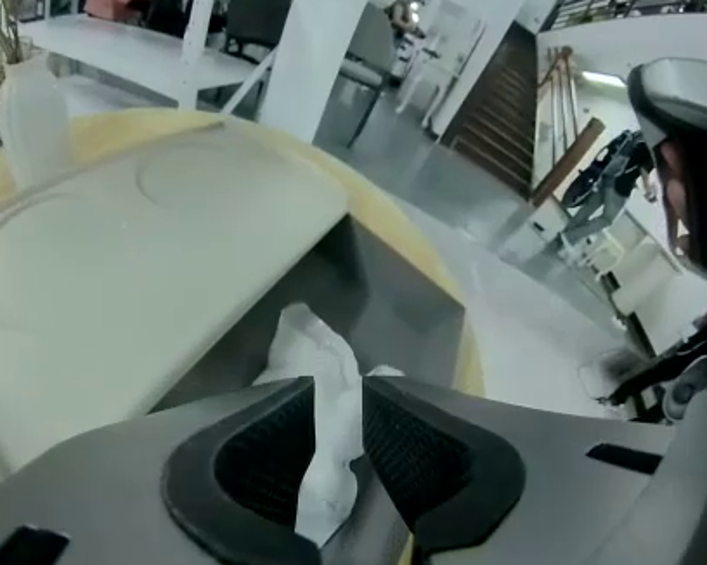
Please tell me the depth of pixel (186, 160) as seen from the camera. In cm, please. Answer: 14.4 centimeters
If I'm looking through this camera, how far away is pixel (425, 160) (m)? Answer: 2.041 meters
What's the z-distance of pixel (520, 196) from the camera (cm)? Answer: 268.9 centimeters
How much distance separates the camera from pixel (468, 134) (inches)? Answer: 107.2 inches
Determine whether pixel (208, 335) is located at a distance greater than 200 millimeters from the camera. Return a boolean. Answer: false
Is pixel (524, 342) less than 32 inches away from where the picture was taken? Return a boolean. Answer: false
